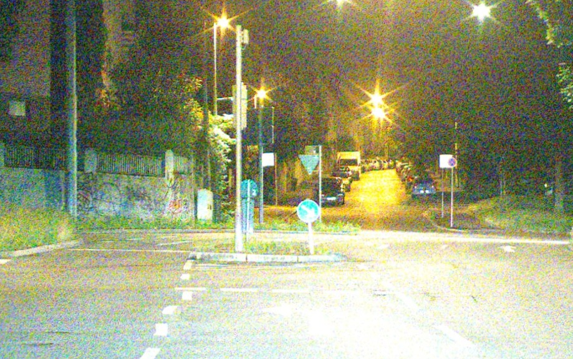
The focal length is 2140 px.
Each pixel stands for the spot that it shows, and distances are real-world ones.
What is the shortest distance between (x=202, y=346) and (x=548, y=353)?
3.13m

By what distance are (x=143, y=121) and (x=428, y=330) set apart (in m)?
51.2

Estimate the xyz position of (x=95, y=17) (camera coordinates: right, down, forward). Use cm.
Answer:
(-615, -517, 6950)

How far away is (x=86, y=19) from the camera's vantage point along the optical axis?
228 ft

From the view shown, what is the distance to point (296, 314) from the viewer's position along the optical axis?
78.8ft

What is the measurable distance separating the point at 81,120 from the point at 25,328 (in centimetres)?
5915

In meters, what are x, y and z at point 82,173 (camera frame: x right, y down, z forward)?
(-6.58, -0.20, 69.49)

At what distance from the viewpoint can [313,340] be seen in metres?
20.4

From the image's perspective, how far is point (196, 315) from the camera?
2363 cm

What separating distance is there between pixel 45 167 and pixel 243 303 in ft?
141

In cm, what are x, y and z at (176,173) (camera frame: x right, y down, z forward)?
(-371, -20, 7290)

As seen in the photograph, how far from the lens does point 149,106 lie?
77.1 metres

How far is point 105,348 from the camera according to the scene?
19.3 metres

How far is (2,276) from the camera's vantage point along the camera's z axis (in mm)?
31112

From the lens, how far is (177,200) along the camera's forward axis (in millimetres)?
72765

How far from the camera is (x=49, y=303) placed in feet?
84.0
